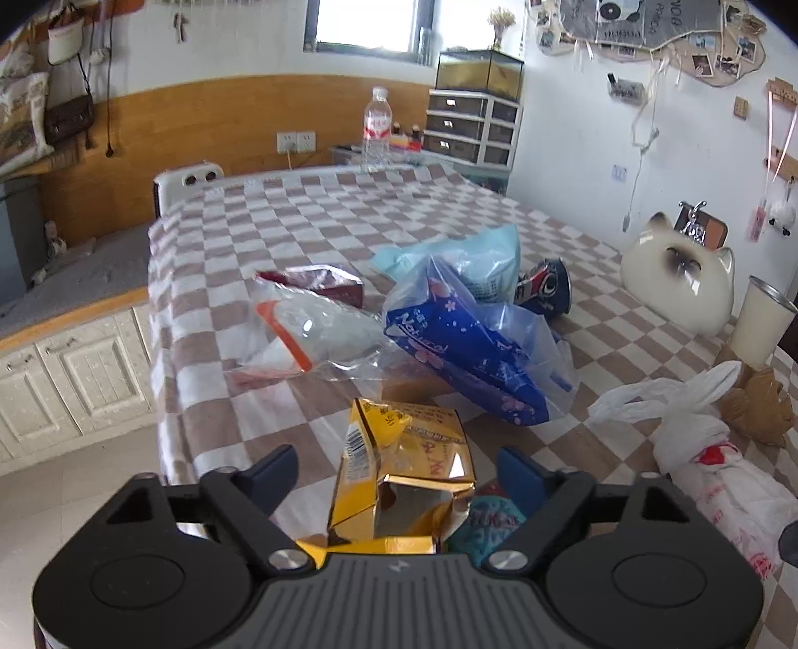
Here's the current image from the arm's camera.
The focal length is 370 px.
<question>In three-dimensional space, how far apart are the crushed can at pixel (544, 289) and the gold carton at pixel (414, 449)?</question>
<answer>8.7 inches.</answer>
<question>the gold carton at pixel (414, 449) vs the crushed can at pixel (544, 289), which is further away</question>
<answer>The crushed can.</answer>
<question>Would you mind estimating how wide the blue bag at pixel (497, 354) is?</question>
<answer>2.2 inches.</answer>
